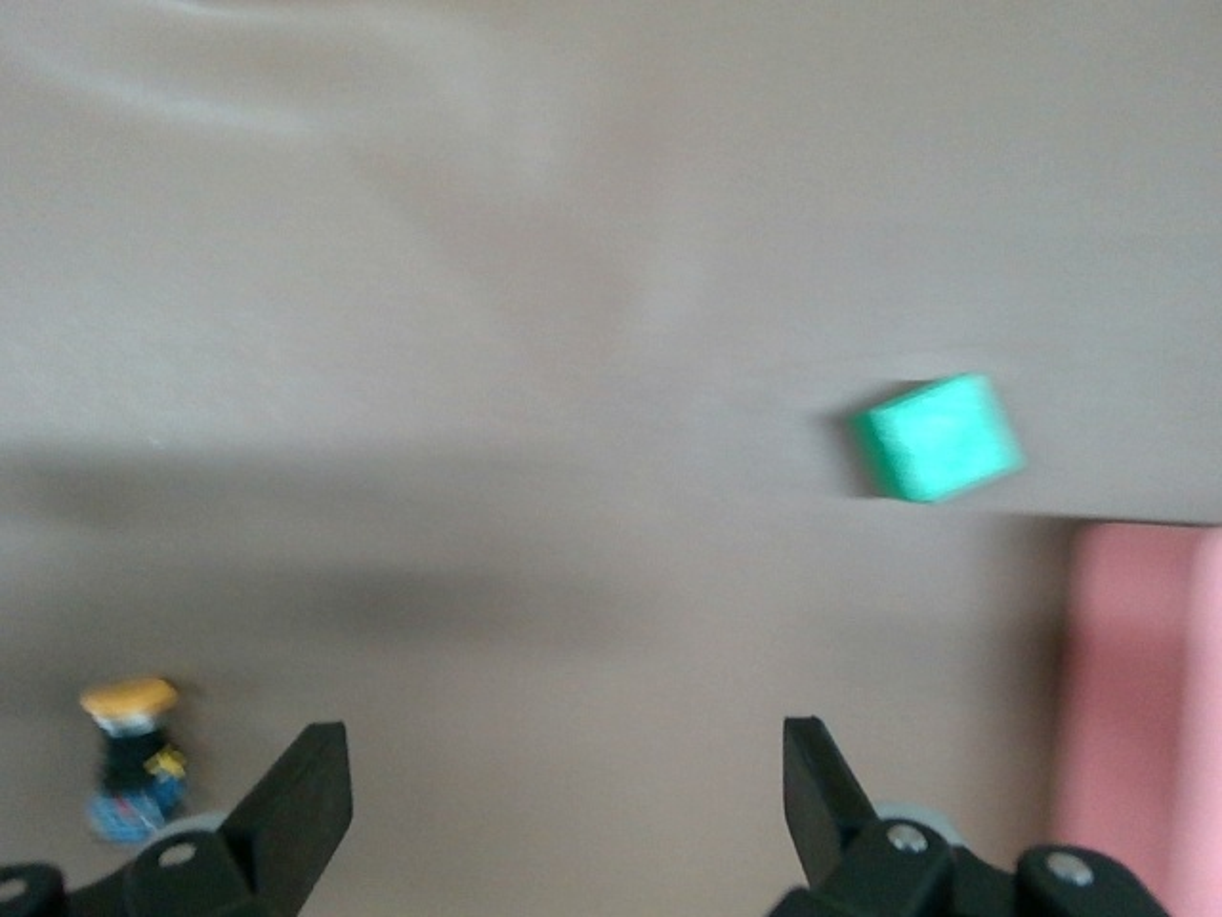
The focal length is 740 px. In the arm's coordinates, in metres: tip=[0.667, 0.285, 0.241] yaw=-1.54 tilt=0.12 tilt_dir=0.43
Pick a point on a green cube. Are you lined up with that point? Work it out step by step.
Green cube: pixel (940, 440)
Where the gripper would land: (611, 571)
Offset right in the picture ~ 0.156 m
Offset up in the picture ~ 0.066 m
Picture right, in the arm's axes = (cos(yaw), sin(yaw)) = (cos(-1.54), sin(-1.54)) = (0.031, -1.000)
Picture up, in the arm's axes = (-sin(yaw), cos(yaw)) = (1.000, 0.031)
Move = offset right * picture right + offset up * picture up = 0.156 * (0.031, -1.000) + 0.066 * (1.000, 0.031) = (0.071, -0.154) m
New position = tip + move = (0.667, 0.285) + (0.071, -0.154) = (0.738, 0.131) m
Length of the move = sqrt(0.071**2 + (-0.154)**2) = 0.170 m
Lined up (within 0.02 m)? 0.170 >= 0.02, so no
